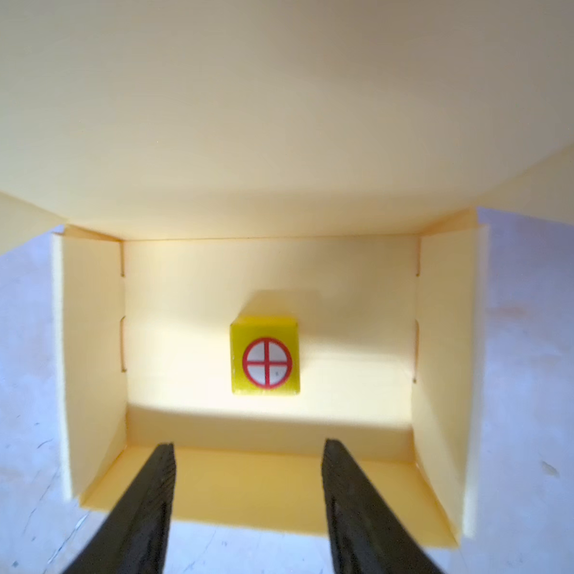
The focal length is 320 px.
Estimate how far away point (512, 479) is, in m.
0.148
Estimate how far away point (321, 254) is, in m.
0.153
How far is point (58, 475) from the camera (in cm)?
17.6
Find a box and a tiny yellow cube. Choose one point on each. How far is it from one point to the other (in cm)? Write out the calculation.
Box: at (381, 298), depth ≈ 15.0 cm
Tiny yellow cube: at (262, 337), depth ≈ 13.6 cm
Difference in the image plane ≈ 5.8 cm
Depth difference = 15.0 - 13.6 = 1.4 cm
Total distance = sqrt(difference in the image plane^2 + depth difference^2) = sqrt(5.8^2 + 1.4^2) = 6.0 cm
